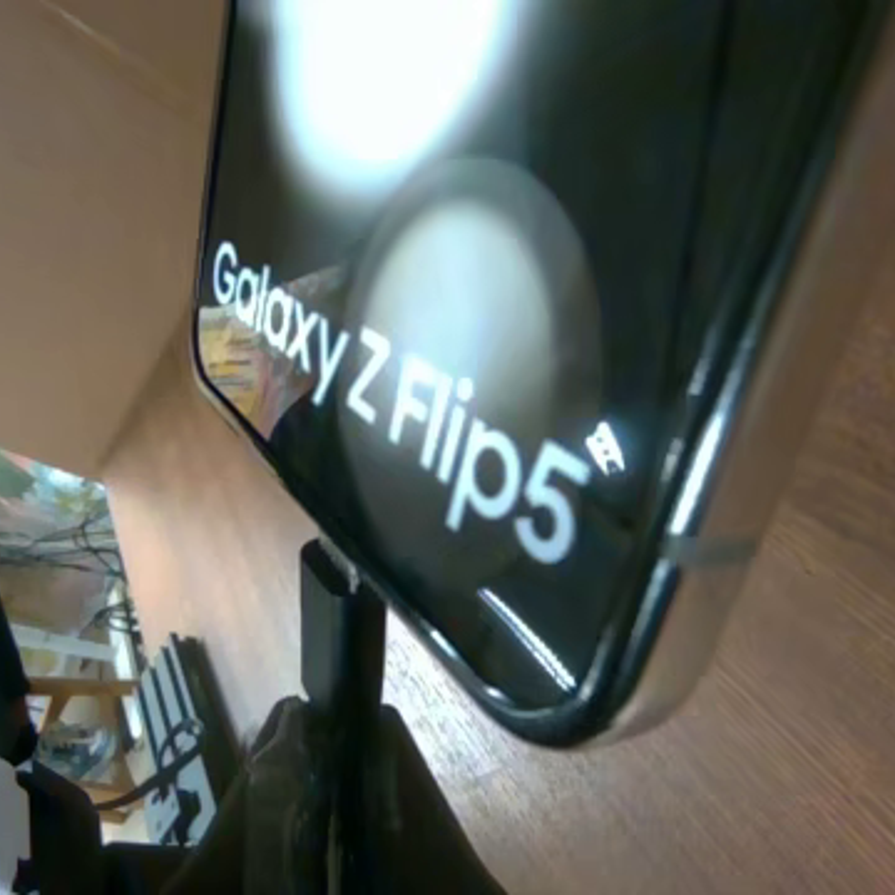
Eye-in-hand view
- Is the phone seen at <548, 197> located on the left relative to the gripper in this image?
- nope
